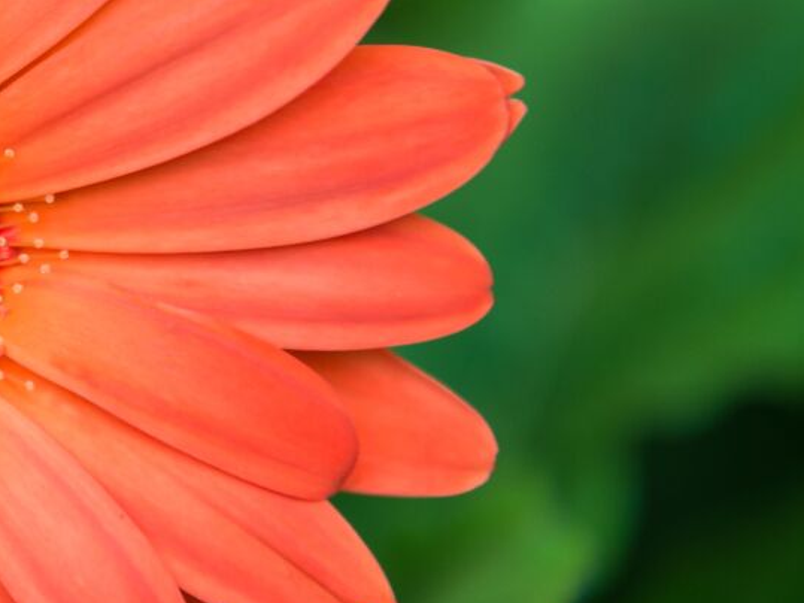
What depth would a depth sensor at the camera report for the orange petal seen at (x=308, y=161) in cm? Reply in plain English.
Estimated at 18.7 cm.
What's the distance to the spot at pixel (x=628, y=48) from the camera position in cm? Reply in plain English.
Roughly 31.2 cm from the viewpoint.
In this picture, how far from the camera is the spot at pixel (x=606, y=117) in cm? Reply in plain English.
31.4 cm or so.
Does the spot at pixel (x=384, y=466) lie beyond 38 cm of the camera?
No.
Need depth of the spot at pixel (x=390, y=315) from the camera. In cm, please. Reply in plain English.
18.4 cm or so.
